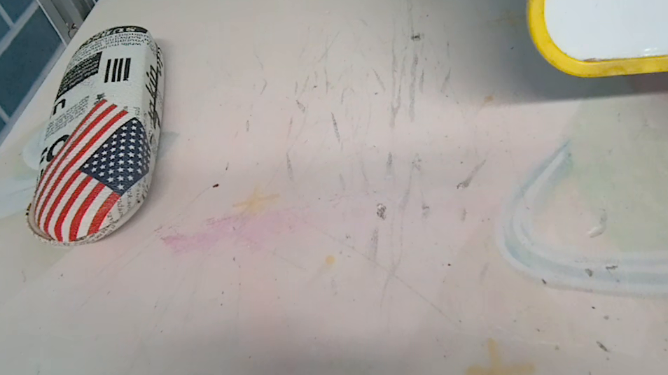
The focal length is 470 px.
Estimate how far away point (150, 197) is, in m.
0.251
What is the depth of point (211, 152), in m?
0.265
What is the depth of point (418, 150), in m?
0.242
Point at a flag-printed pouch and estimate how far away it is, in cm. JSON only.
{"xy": [101, 137], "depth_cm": 23.5}
